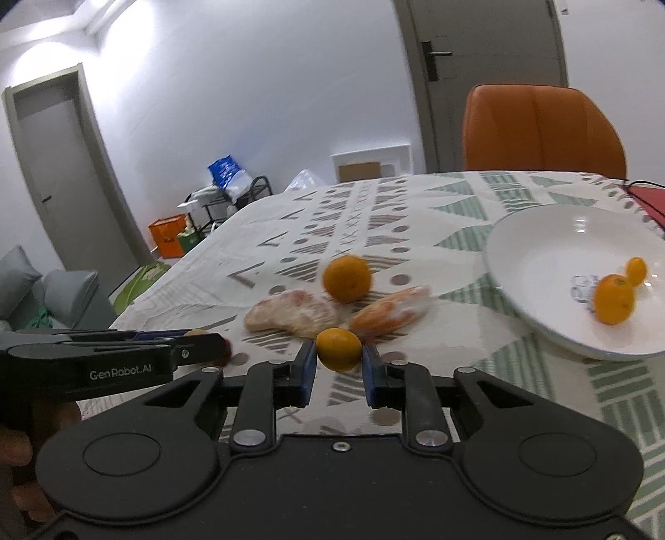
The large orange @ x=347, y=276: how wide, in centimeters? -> 4.2 centimeters
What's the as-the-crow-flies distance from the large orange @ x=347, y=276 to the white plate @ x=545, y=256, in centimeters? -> 19.4 centimeters
